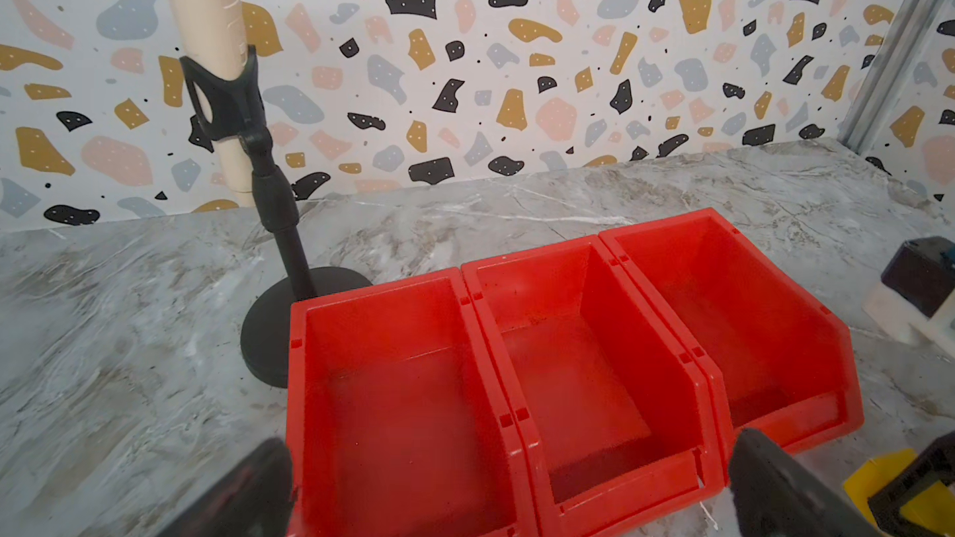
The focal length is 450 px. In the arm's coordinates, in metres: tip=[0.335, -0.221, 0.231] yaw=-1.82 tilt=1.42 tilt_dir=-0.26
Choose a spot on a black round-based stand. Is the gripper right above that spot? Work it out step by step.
Black round-based stand: at (270, 332)
Spot straight below the gripper: below the image
Error right in the image ≈ -0.183 m
Error up in the image ≈ 0.202 m
Image right, in the arm's axes = (cos(yaw), sin(yaw)) = (cos(-1.82), sin(-1.82)) = (-0.247, -0.969)
Image up, in the arm's axes = (-sin(yaw), cos(yaw)) = (0.969, -0.247)
Move = error right × image right + error up × image up = -0.183 × (-0.247, -0.969) + 0.202 × (0.969, -0.247) = (0.241, 0.127) m
Goal = tip + move = (0.335, -0.221) + (0.241, 0.127) = (0.576, -0.094) m
Length of the move = √(0.241² + 0.127²) = 0.272 m
Lined up (within 0.02 m)? 0.272 ≥ 0.02, so no
